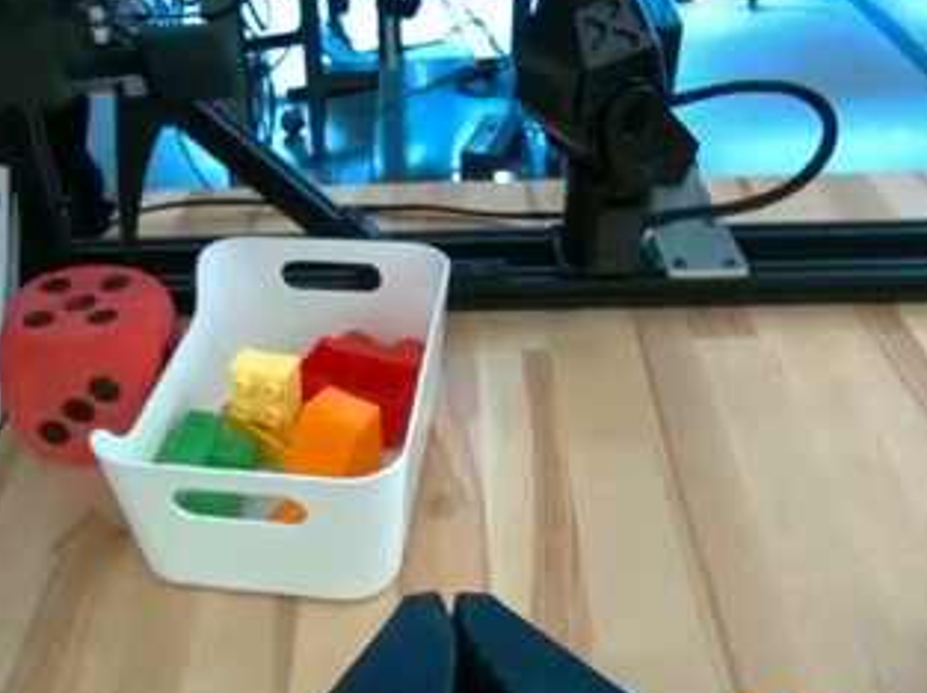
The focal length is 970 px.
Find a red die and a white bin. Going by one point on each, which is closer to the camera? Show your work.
Red die: pixel (93, 315), depth ~ 48.5 cm
White bin: pixel (330, 558), depth ~ 42.0 cm
Comparison: 42.0 < 48.5
Closer to the camera: white bin
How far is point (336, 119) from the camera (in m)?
2.781
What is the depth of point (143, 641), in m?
0.429
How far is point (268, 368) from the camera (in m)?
0.484
